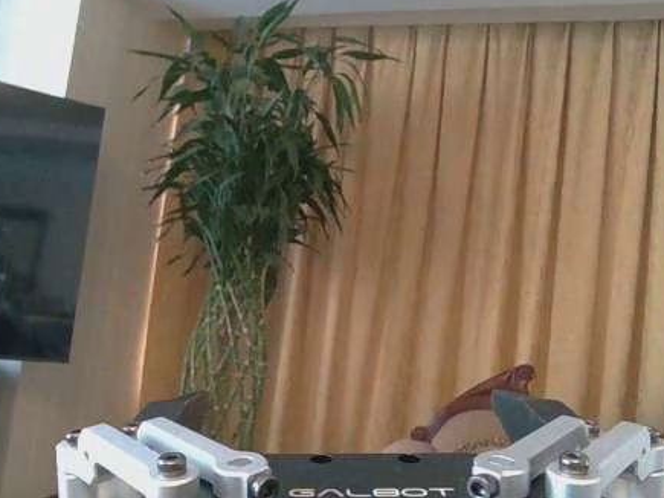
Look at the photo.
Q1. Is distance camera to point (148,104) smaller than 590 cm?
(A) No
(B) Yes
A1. B

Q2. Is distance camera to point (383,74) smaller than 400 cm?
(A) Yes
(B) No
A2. A

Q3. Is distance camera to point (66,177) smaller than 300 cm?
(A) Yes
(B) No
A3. A

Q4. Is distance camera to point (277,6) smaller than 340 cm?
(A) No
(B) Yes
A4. B

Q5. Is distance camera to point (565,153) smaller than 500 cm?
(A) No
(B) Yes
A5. B

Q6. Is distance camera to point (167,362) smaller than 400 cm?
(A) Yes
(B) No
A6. A

